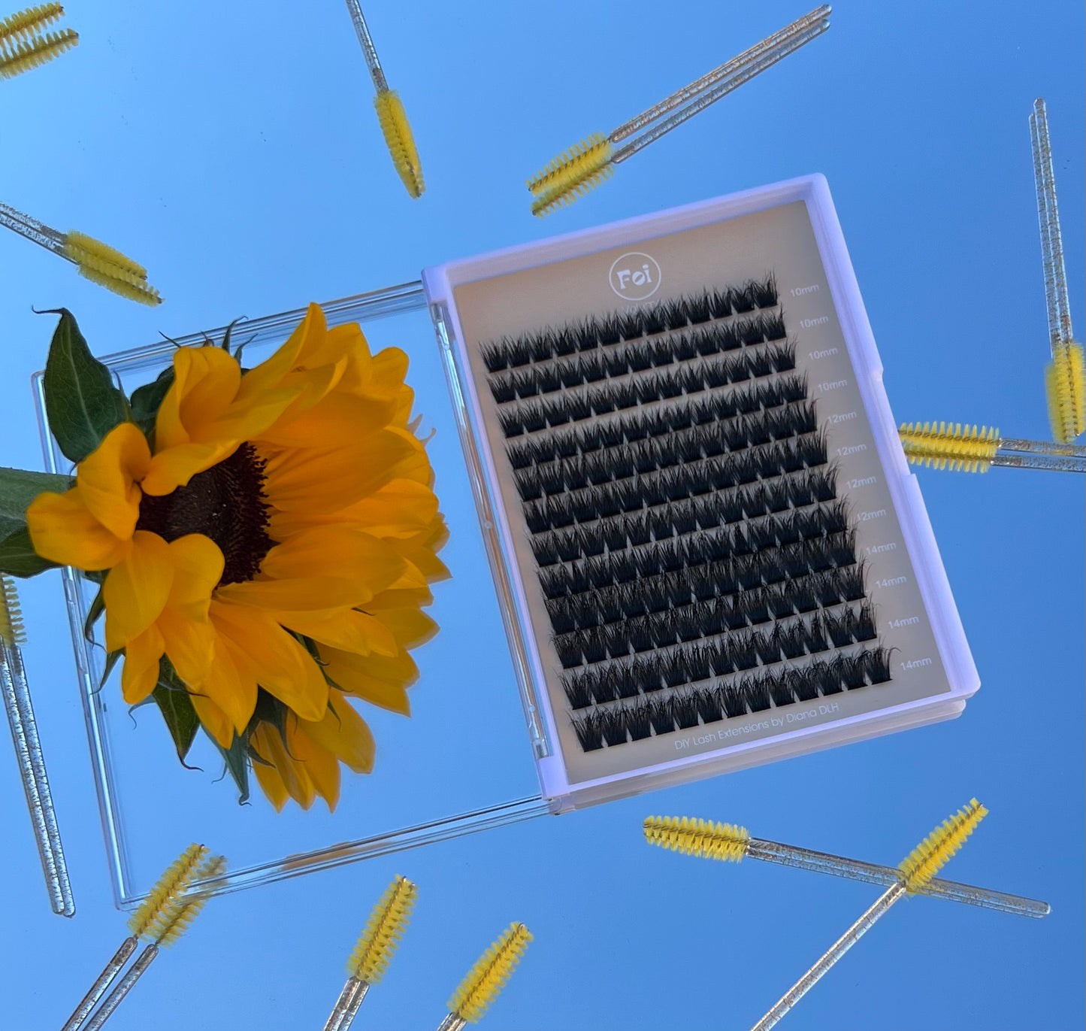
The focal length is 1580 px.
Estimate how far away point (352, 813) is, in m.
0.377
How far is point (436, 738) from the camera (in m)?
0.381
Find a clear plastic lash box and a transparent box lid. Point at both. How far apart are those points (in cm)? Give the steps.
Clear plastic lash box: at (591, 705), depth ~ 36.2 cm
Transparent box lid: at (412, 752), depth ~ 37.8 cm
Gap across the image ~ 4.4 cm
Depth gap = 37.8 - 36.2 = 1.6 cm
Straight-line distance = sqrt(gap across the image**2 + depth gap**2) = sqrt(4.4**2 + 1.6**2) = 4.7 cm
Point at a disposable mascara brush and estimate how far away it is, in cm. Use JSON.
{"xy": [814, 862], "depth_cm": 38.4}
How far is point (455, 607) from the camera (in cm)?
38.2
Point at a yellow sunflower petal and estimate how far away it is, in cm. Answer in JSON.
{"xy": [370, 512], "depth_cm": 30.0}
